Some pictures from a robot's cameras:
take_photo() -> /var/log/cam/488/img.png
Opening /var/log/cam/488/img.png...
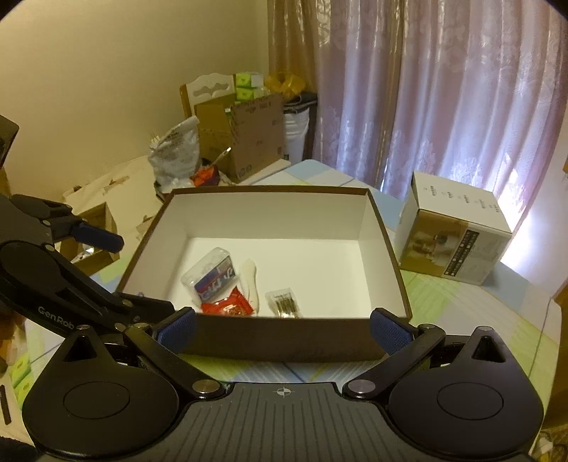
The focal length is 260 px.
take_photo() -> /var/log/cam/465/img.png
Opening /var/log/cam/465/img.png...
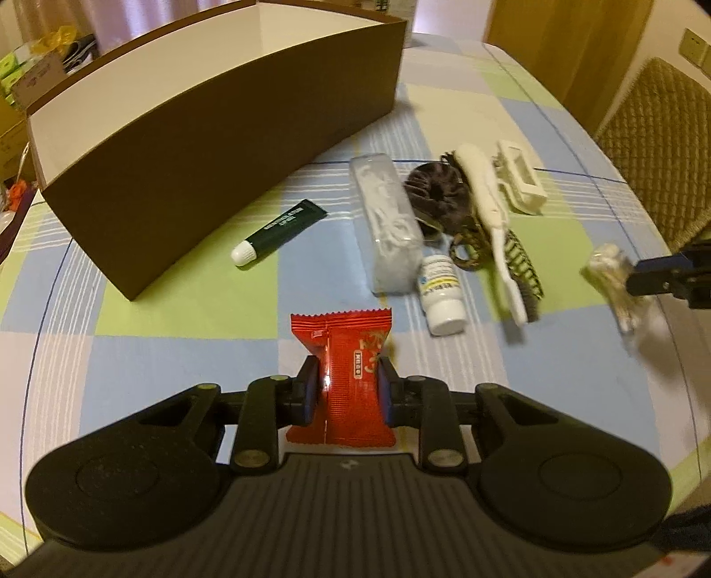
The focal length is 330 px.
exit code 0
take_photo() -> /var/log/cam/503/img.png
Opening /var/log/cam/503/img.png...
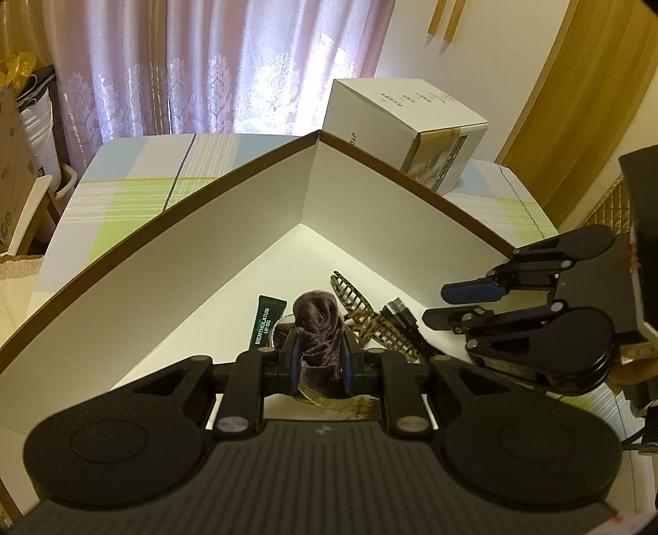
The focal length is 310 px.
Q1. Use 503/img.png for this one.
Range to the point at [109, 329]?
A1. Close to 156 mm.

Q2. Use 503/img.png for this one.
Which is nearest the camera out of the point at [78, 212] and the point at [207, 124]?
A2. The point at [78, 212], by the look of it.

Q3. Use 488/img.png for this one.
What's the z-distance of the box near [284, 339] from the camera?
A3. 276 mm, roughly.

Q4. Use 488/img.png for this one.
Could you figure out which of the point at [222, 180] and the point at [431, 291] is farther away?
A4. The point at [222, 180] is further.

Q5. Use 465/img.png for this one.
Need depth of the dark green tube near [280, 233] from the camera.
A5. The camera is 237 mm from the dark green tube near [280, 233].

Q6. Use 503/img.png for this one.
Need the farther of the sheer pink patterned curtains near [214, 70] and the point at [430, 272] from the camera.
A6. The sheer pink patterned curtains near [214, 70], by depth.

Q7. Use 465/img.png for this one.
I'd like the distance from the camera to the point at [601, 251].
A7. The camera is 222 mm from the point at [601, 251].

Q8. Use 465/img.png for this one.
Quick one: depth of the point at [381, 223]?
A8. About 184 mm.

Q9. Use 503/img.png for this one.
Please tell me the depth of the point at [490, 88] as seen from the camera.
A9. It's 557 mm away.

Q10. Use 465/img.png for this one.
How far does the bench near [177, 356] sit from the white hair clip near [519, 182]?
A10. Close to 304 mm.

